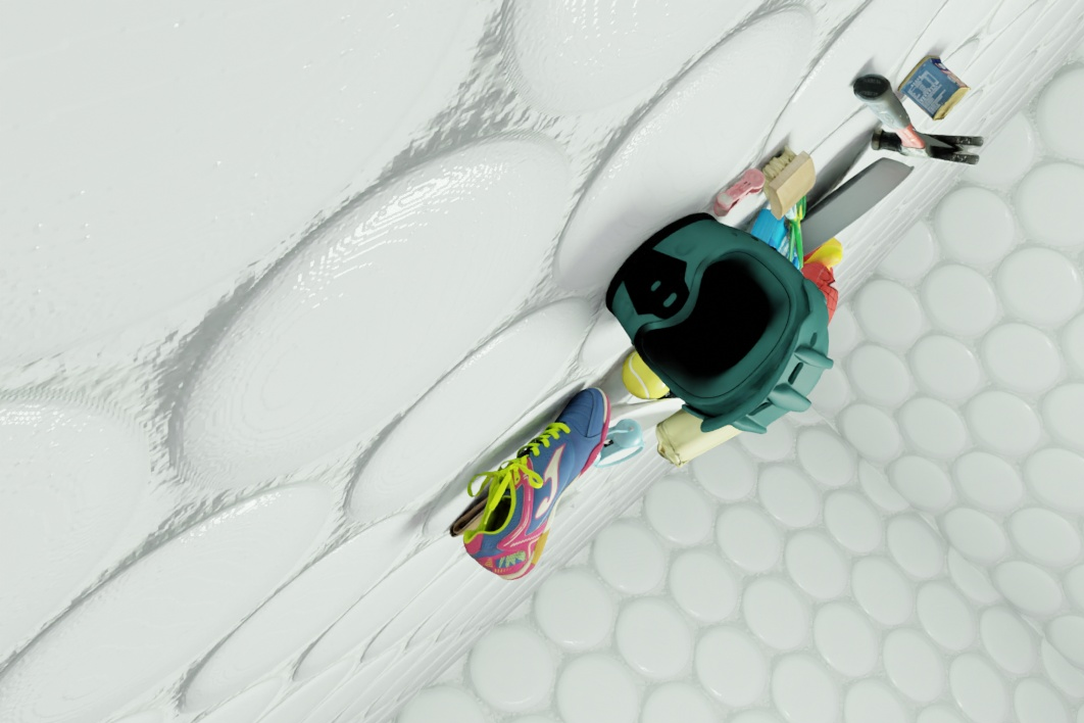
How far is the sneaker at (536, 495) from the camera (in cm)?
102.8
